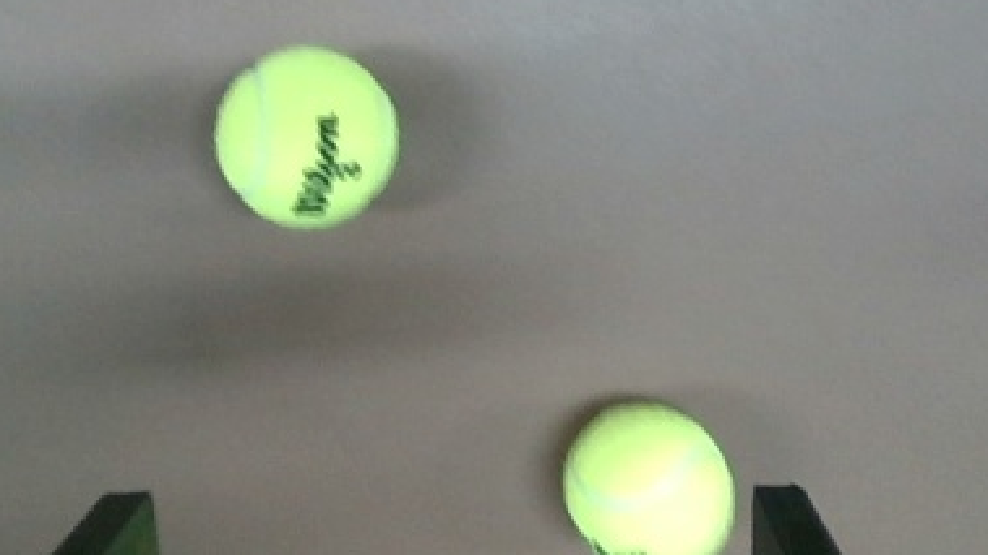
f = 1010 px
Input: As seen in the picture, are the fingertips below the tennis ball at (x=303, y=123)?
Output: Yes.
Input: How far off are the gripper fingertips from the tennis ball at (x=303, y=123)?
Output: 222 millimeters.
